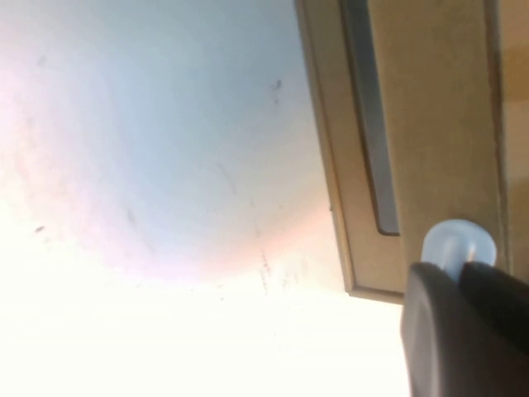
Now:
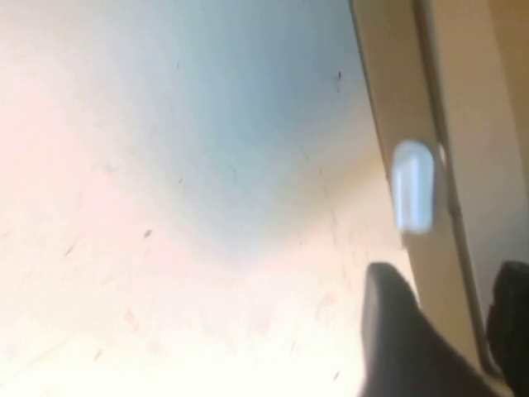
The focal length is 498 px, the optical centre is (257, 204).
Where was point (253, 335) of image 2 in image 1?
out of view
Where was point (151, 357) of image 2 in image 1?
out of view
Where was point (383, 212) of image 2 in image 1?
[326, 257]
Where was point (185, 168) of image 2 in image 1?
[57, 216]
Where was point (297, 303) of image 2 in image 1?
[214, 385]
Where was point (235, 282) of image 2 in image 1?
[127, 371]
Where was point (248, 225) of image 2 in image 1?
[150, 290]
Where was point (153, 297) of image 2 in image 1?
out of view
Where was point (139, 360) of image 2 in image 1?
out of view
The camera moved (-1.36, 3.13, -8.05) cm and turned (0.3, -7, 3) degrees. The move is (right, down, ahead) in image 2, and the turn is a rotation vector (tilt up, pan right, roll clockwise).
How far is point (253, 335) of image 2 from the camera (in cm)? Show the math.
Match in image 1: out of view, so can't triangulate
Depth by eye ≈ 32.9 cm
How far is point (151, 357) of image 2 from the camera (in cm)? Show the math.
Match in image 1: out of view, so can't triangulate
Depth by eye ≈ 27.6 cm
